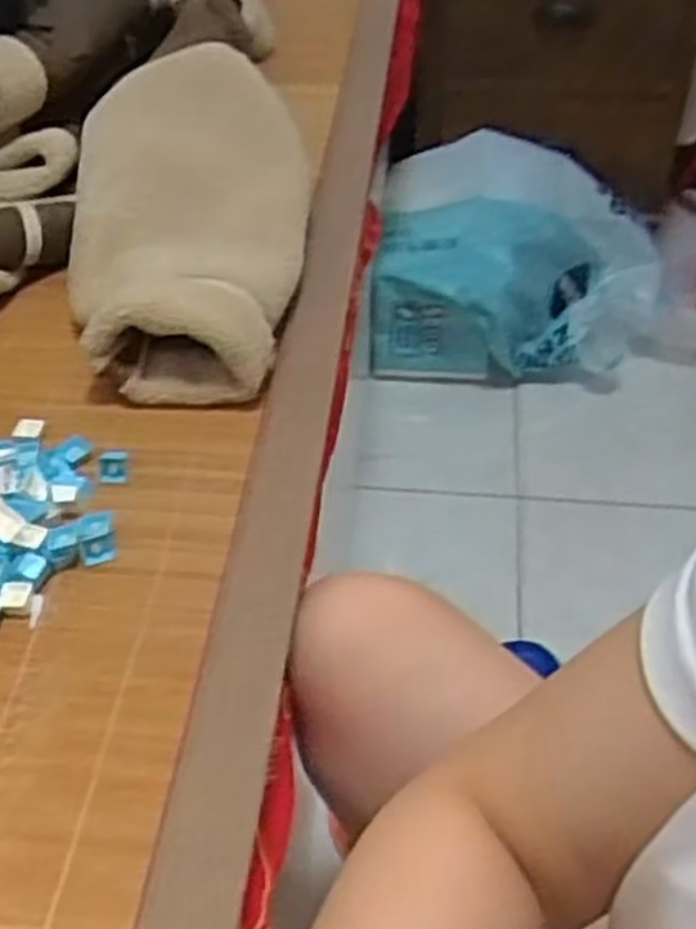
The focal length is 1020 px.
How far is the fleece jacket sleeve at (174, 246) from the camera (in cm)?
81.2
